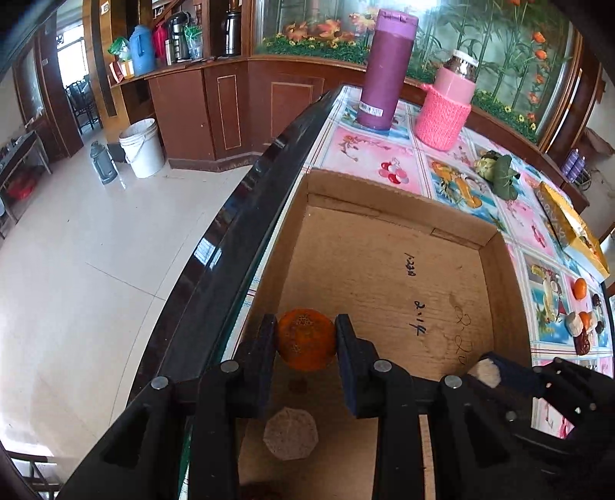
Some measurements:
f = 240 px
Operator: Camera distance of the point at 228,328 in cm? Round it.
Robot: About 15 centimetres
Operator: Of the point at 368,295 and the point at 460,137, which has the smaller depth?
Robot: The point at 368,295
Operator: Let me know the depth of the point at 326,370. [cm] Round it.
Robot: About 14 centimetres
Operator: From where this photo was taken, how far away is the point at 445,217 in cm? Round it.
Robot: About 19 centimetres
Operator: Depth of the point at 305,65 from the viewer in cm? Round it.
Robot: About 88 centimetres
